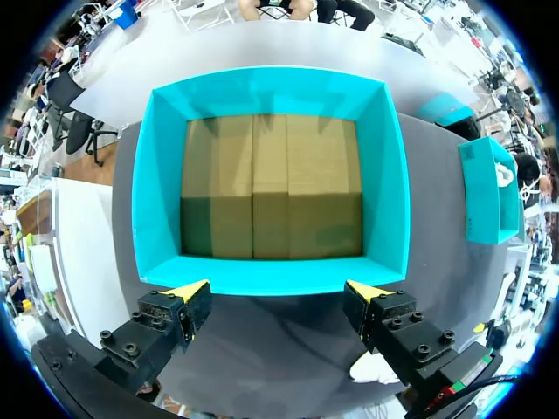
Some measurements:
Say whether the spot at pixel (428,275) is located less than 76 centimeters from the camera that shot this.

yes

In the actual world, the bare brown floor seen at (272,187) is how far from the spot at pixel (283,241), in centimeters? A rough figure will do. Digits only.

10

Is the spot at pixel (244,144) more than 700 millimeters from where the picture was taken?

no

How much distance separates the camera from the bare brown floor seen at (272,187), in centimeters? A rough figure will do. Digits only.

33

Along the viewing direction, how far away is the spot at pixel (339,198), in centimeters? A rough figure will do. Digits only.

33

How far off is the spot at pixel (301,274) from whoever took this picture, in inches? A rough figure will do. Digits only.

10

